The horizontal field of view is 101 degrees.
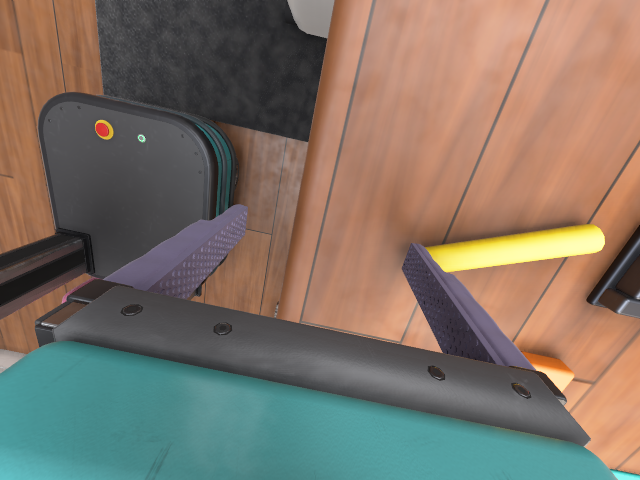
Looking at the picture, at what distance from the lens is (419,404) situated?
61 millimetres

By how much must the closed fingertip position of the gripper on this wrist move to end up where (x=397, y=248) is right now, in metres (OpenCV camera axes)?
(0.059, 0.008, 0.011)

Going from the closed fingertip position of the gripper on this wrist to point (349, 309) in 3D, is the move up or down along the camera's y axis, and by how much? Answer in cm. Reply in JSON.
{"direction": "down", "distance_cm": 6.6}

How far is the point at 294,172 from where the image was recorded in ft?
3.176

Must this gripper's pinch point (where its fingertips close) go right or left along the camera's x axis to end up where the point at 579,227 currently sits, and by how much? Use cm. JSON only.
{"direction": "right", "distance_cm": 18.5}

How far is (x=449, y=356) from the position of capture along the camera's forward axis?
3.08 inches

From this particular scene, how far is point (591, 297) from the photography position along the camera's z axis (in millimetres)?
222

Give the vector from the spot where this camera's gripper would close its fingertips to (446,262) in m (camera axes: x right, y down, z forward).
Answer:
(0.090, 0.018, -0.010)

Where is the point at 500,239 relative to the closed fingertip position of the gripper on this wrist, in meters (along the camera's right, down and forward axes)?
(0.131, 0.001, -0.010)

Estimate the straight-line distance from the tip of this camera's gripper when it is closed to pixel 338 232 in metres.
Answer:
0.014

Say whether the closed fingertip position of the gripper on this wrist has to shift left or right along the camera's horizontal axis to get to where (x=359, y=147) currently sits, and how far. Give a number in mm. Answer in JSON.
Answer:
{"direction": "right", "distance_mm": 23}

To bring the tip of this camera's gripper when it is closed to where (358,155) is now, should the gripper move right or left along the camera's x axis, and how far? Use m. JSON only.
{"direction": "right", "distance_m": 0.023}

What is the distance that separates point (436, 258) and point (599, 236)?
0.111 meters

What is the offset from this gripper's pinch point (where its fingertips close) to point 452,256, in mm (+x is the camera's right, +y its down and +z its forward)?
(94, 14, -10)

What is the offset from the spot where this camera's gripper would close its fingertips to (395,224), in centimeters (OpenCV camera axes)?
(5.5, -1.1, 0.4)

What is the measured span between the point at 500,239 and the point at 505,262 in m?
0.018

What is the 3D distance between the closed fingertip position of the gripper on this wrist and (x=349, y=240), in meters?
0.022

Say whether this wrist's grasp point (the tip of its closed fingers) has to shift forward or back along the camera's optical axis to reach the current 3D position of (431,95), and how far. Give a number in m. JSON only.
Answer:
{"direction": "back", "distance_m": 0.031}

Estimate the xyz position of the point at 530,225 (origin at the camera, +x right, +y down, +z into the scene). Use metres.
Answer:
(0.165, -0.011, 0.206)

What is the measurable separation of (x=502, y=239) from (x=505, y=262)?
17 mm
